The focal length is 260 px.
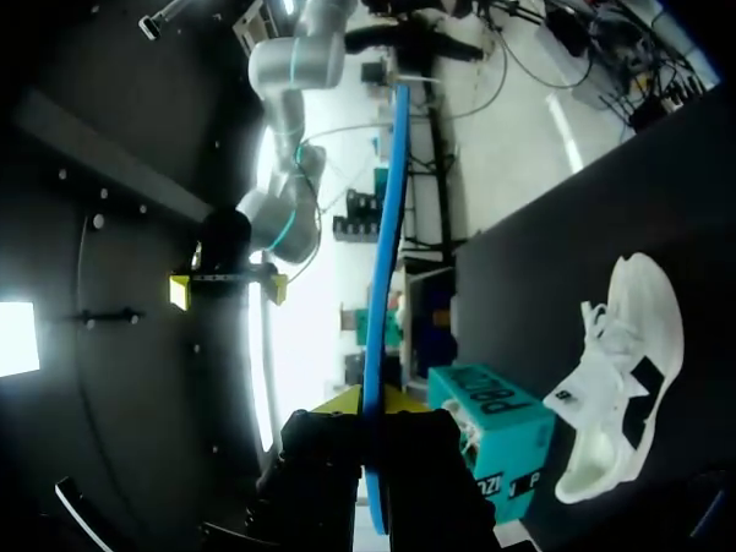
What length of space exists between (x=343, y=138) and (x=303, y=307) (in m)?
2.372

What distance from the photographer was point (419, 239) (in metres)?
3.203

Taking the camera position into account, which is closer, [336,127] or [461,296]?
[461,296]

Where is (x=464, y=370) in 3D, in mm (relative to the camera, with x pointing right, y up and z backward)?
(269, -261, -650)

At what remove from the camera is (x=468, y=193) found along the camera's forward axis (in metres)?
2.579

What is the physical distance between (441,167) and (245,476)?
5.404 m

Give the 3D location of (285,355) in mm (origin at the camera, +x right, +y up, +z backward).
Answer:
(-1103, -1055, -3224)

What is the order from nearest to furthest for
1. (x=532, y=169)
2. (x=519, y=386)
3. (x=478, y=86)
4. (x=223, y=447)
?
(x=519, y=386) < (x=532, y=169) < (x=478, y=86) < (x=223, y=447)

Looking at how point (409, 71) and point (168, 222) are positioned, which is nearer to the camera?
point (168, 222)

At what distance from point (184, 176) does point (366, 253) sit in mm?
2527

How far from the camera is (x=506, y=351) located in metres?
0.541

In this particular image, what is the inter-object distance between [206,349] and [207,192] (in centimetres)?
208.7

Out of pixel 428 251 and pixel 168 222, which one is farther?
pixel 428 251

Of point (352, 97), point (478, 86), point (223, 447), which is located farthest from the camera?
point (352, 97)

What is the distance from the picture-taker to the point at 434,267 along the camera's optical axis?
2550mm

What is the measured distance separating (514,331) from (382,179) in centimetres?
264.8

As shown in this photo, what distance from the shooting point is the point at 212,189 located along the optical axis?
296.8cm

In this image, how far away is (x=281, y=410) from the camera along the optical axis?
3.203m

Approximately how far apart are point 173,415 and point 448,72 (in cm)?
539.5

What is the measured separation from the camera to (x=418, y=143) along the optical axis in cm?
334.6

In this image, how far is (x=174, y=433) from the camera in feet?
6.191

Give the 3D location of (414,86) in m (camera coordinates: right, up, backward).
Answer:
(0.762, 3.228, -3.466)

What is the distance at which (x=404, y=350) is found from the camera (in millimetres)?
2491
